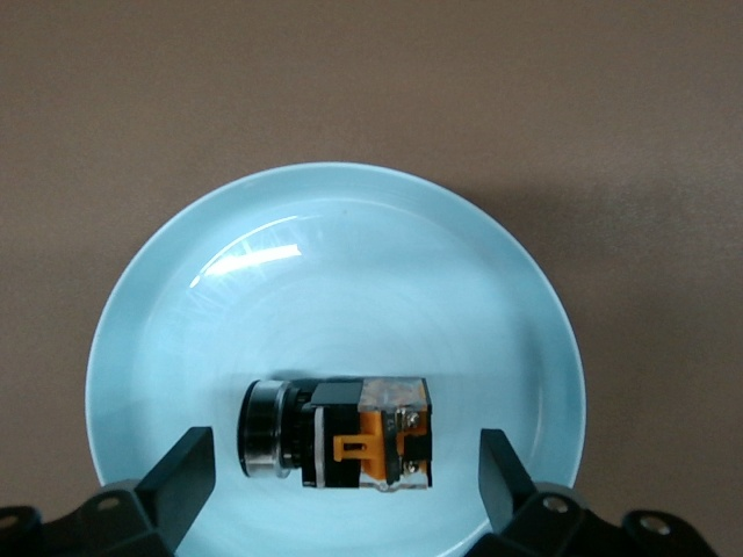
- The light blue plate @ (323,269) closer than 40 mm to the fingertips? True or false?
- false
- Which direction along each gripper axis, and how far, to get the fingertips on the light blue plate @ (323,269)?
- left 10 mm, up 66 mm, forward 18 mm
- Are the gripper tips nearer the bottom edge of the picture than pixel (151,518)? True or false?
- false
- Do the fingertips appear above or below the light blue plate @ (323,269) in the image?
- below
